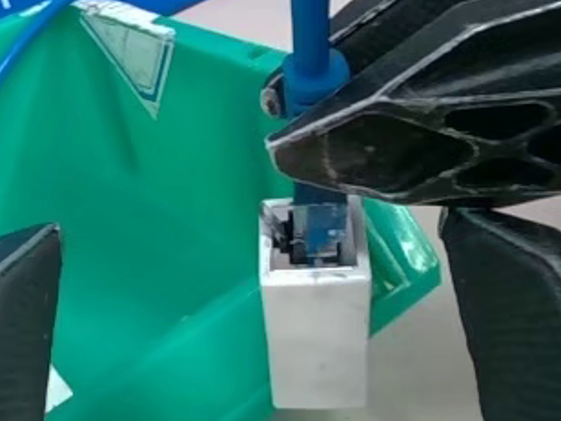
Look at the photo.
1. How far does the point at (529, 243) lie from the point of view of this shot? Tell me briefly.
The camera is 3.4 in from the point at (529, 243).
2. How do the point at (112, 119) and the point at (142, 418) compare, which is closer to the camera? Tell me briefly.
The point at (142, 418) is closer.
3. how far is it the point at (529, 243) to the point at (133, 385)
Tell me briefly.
Approximately 3.4 in.
